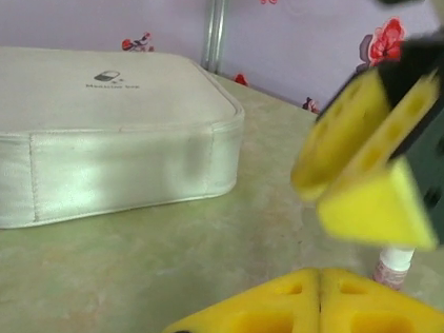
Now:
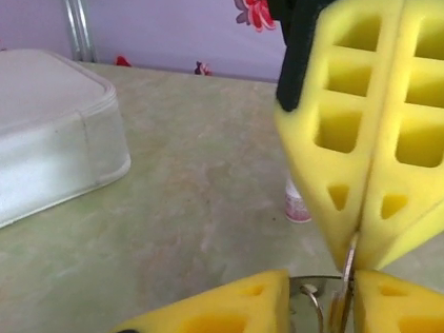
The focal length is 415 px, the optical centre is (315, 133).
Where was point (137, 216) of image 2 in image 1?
[233, 237]
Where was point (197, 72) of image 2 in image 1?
[305, 107]
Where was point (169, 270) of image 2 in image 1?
hidden
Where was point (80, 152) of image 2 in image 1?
[201, 162]
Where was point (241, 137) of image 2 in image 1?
hidden
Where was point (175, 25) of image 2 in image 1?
[298, 60]
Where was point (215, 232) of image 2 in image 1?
hidden
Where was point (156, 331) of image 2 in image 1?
on the gripper
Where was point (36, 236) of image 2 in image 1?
[145, 228]
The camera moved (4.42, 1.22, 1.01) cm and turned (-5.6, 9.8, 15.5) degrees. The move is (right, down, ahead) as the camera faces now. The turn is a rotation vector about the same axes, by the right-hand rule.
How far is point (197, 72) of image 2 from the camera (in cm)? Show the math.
Match in image 1: (305, 107)
Lens distortion: small
Without the rotation = (305, 107) rotated by (5.6, -9.8, -15.5) degrees = (221, 79)
Disparity in x = 221 - 197 = 24 px
Pixels from centre = 221 - 315 = -94 px
Depth = (focal length × move right - pixels from centre × move ahead) / disparity = (415 × 4.42 - (-94) × 1.01) / 24 = (1834.3 - (-94.94)) / 24 = 1929.24 / 24 = 80.4 cm
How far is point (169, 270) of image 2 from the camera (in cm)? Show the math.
Match in image 1: hidden, so can't triangulate
Depth by eye ≈ 33.1 cm
